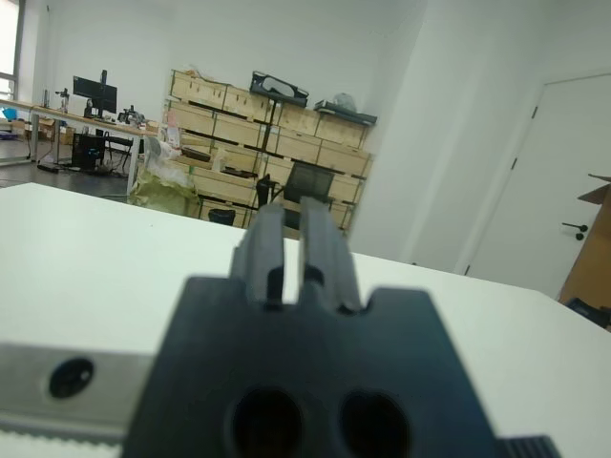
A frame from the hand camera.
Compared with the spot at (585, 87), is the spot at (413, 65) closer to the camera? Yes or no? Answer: no
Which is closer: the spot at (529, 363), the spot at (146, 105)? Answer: Should be the spot at (529, 363).
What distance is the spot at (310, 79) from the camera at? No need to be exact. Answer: It's roughly 321 cm from the lens.
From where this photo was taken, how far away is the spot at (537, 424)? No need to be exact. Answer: Maybe 29 cm.
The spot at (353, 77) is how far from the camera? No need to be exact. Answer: I'd estimate 321 cm.
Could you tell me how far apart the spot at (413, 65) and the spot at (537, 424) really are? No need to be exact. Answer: That's roughly 289 cm.
